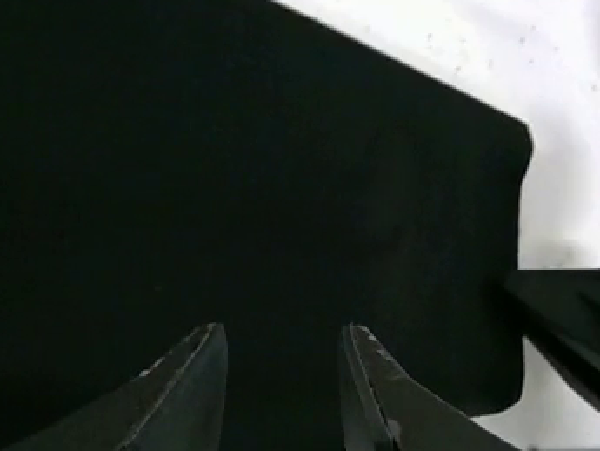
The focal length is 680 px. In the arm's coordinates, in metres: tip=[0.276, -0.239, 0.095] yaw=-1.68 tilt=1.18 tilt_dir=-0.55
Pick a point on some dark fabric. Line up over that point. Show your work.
Dark fabric: pixel (53, 150)
Going straight down, the gripper lands at: (99, 341)
Offset right in the image ≈ -0.017 m
Offset up in the image ≈ 0.054 m
Image right, in the arm's axes = (cos(yaw), sin(yaw)) = (cos(-1.68), sin(-1.68)) = (-0.109, -0.994)
Image up, in the arm's axes = (-sin(yaw), cos(yaw)) = (0.994, -0.109)
Move = offset right × image right + offset up × image up = -0.017 × (-0.109, -0.994) + 0.054 × (0.994, -0.109) = (0.056, 0.011) m
Goal = tip + move = (0.276, -0.239) + (0.056, 0.011) = (0.332, -0.228) m
Distance to move = √(0.056² + 0.011²) = 0.057 m
Already lined up (within 0.02 m)? 0.057 ≥ 0.02, so no
